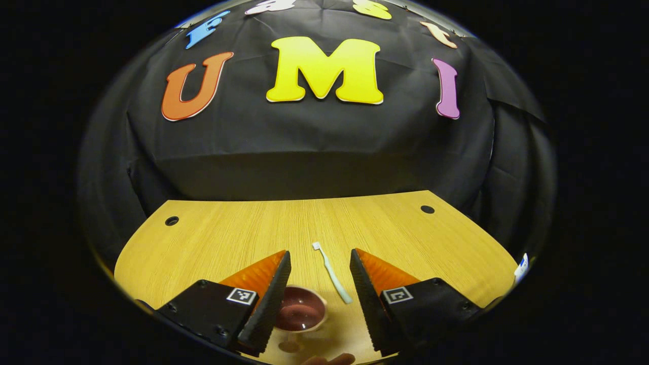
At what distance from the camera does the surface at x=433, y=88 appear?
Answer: About 38.3 cm from the camera.
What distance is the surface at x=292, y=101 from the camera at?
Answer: The surface at x=292, y=101 sits about 37.8 cm away.
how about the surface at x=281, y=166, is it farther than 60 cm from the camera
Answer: no
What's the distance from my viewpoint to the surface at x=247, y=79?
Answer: The depth is 33.2 cm.
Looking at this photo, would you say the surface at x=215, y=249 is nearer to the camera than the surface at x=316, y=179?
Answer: yes
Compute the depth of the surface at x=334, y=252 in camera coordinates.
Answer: It's roughly 28.8 cm from the lens.
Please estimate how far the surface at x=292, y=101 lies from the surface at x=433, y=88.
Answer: Around 51.0 cm.
